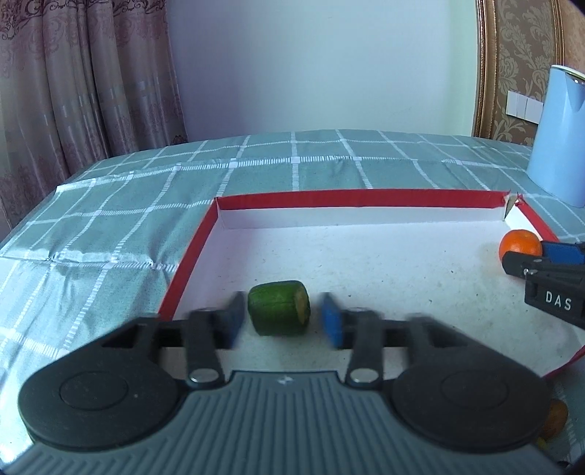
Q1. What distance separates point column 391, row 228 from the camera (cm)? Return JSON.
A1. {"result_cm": 23.8}

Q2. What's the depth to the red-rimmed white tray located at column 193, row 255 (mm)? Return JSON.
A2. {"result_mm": 191}

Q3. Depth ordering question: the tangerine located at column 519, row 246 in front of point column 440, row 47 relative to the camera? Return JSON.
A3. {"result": true}

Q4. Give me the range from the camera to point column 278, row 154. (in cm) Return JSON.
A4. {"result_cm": 41.6}

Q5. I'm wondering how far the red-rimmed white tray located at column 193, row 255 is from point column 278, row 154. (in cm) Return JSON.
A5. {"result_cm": 27.1}

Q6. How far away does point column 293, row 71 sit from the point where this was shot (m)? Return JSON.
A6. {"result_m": 0.902}

